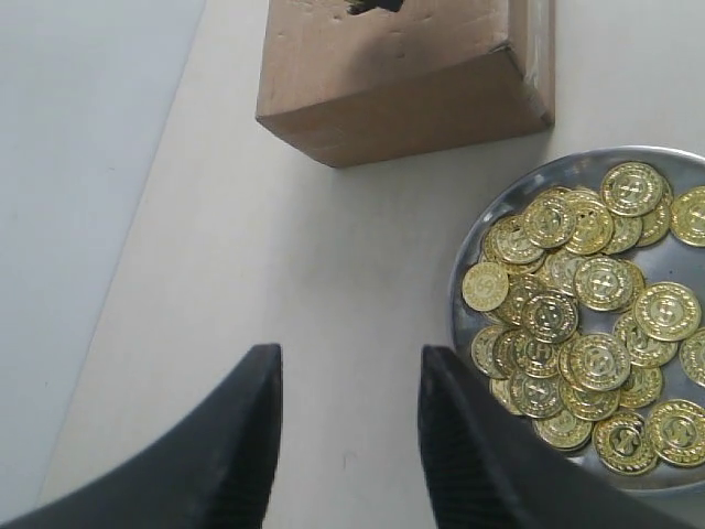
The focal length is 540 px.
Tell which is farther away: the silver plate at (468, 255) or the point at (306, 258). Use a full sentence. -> In terms of distance to the camera, between the silver plate at (468, 255) and the point at (306, 258) the larger belongs to the point at (306, 258).
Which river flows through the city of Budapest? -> The Danube flows through Budapest.
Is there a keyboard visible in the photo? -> No, there is no keyboard in view.
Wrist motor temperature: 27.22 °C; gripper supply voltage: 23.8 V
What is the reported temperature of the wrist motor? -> 27.22 °C
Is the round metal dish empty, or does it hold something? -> It holds something
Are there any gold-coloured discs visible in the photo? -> Yes, there are
